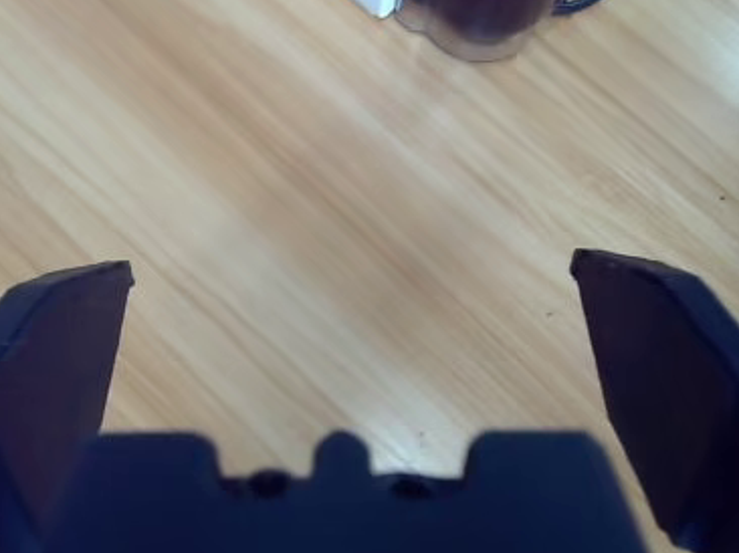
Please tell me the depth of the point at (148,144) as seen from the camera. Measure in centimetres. 31.5 centimetres.
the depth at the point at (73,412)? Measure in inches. 3.7 inches.
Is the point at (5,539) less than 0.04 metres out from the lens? No.
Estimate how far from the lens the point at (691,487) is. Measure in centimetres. 8.5 centimetres.
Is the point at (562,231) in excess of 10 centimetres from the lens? Yes.
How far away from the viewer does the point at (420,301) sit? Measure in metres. 0.309 metres.
